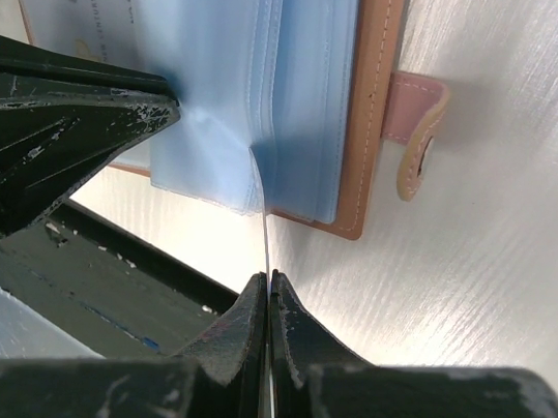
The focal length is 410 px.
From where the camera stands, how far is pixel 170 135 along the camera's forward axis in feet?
0.546

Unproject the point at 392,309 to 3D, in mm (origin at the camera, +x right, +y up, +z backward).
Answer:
(46, -41, -163)

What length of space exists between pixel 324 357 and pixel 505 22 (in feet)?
0.311

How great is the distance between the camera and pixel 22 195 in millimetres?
148

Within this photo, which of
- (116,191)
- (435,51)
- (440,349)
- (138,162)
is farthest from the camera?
(116,191)

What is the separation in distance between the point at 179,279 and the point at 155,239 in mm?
27

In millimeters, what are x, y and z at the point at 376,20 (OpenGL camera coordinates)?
(27, 52, -114)

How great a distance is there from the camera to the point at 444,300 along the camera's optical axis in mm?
150

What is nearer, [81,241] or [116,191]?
[116,191]

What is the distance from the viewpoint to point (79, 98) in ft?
0.423

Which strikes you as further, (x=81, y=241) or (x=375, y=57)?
(x=81, y=241)

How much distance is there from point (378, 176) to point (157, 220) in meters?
0.122

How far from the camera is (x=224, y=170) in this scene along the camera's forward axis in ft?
0.530

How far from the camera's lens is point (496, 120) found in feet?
0.377

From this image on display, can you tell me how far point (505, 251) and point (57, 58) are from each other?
0.520 ft

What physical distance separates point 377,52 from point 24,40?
17.0 cm

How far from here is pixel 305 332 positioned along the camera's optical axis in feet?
0.291

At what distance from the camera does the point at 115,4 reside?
5.87 inches

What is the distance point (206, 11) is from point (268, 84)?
0.031 metres

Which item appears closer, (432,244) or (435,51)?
(435,51)

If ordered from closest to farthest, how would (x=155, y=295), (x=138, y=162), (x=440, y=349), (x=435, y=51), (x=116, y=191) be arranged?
(x=435, y=51) → (x=440, y=349) → (x=138, y=162) → (x=116, y=191) → (x=155, y=295)

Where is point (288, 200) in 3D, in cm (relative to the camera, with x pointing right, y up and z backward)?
(0.4, 0.3, -15.6)

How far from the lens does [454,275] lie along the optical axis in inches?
5.63
